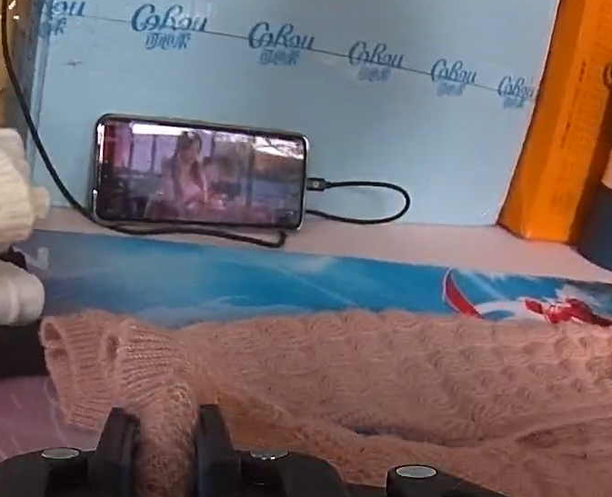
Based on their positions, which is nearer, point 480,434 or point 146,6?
point 480,434

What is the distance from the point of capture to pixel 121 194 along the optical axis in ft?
1.46

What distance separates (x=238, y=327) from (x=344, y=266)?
160 millimetres

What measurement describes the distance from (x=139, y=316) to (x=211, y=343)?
5.4 cm

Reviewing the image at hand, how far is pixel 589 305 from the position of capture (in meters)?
0.54

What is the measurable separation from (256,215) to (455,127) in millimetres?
219

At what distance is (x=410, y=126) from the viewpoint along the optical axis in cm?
57.3

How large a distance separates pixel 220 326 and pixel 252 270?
104 millimetres

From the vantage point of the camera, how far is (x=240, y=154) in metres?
0.49

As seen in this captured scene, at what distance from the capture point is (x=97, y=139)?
1.427ft

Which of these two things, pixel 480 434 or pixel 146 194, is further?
pixel 146 194

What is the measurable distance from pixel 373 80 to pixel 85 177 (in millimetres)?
240

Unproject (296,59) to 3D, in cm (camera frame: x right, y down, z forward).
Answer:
(-0.4, -14.0, 49.4)

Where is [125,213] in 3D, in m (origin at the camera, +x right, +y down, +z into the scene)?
(-0.122, -0.024, 0.449)

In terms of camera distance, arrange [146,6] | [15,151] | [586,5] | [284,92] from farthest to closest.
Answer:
1. [586,5]
2. [284,92]
3. [146,6]
4. [15,151]

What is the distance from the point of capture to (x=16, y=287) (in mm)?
267

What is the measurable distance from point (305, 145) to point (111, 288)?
206 mm

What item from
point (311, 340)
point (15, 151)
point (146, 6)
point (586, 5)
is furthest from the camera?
point (586, 5)

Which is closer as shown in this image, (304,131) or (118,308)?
(118,308)

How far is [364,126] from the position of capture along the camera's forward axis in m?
0.55

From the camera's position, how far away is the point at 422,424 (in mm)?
304

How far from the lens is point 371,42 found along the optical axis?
52.0cm

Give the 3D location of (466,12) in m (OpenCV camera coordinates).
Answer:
(0.145, -0.202, 0.555)
